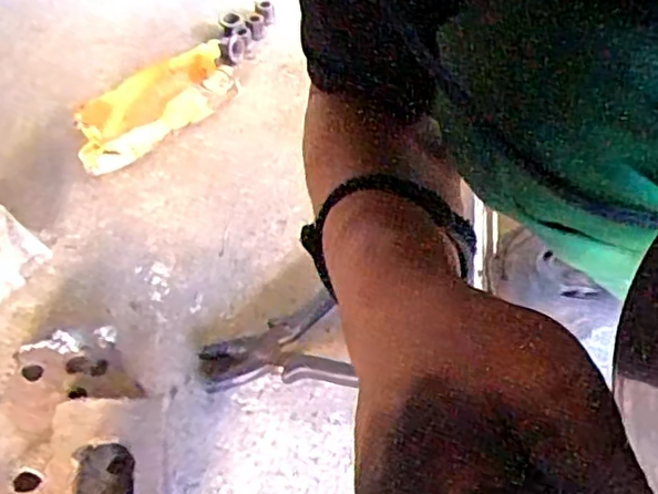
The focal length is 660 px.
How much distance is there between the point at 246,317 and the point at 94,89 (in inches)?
12.59

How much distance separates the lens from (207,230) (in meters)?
0.598

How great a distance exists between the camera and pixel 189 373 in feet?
1.659

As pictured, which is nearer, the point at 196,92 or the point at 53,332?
the point at 53,332

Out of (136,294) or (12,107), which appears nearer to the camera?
(136,294)

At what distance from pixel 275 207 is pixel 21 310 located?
233 millimetres

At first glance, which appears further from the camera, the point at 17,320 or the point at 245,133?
the point at 245,133

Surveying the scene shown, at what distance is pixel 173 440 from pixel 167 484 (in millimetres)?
31

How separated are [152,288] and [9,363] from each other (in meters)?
0.122

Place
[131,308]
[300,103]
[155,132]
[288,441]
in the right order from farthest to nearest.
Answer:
[300,103]
[155,132]
[131,308]
[288,441]

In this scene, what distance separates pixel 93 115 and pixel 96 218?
11.9 centimetres

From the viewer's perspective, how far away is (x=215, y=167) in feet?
2.124

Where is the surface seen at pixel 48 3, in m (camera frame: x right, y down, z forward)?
(-0.343, -0.297, 0.808)

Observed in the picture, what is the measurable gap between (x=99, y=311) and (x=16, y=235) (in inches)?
4.36

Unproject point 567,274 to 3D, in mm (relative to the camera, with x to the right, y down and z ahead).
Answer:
(192, 22, 532)

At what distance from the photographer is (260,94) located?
723 millimetres

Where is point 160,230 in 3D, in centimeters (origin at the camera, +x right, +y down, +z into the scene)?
(-15.1, -1.4, 59.1)

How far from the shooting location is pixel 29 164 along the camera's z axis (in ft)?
2.105

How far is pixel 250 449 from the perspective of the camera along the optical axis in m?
0.481

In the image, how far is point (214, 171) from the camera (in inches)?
25.34

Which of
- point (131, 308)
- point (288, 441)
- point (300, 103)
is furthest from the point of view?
point (300, 103)

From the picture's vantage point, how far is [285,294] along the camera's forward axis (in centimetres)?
55.3

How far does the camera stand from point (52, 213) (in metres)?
0.603
